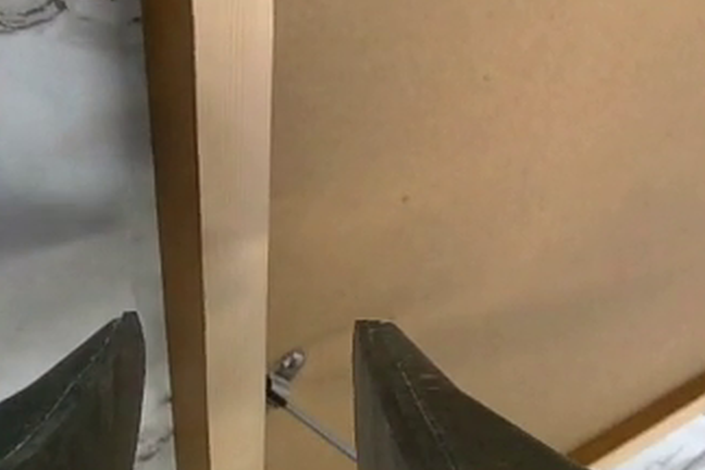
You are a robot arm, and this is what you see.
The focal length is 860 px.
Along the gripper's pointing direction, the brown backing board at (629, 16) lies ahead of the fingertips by 9cm.
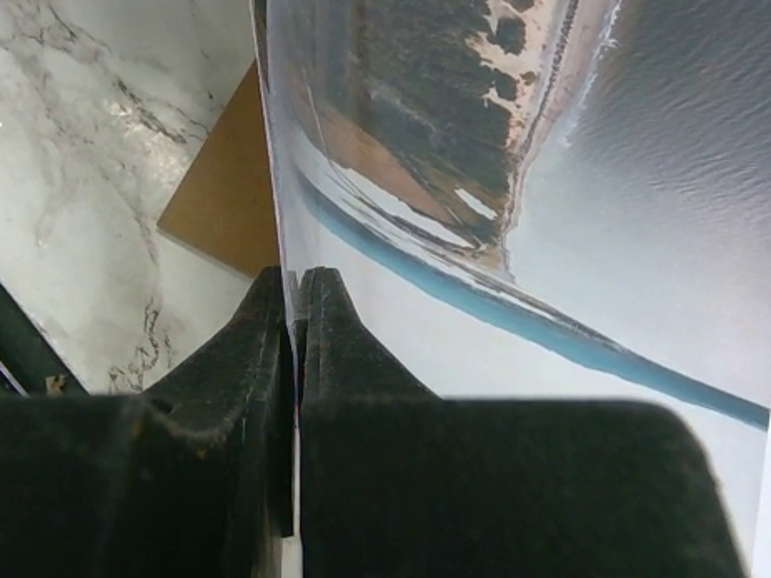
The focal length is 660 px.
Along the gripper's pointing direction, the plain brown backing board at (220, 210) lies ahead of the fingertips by 6cm.
